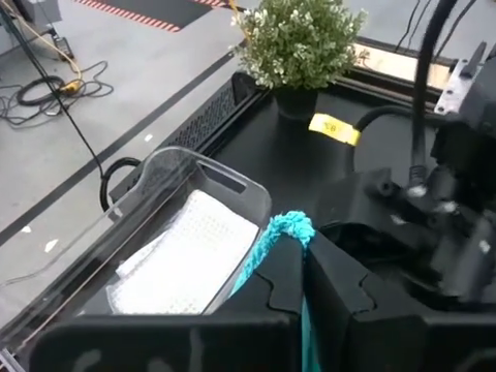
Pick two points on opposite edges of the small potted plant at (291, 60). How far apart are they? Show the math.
Real size: about 16.0 cm
Edges: (241, 60), (354, 60)
Apparent size = 354 - 241 = 113 px
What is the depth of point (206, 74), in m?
2.227
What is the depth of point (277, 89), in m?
0.543
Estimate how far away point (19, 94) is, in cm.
222.1
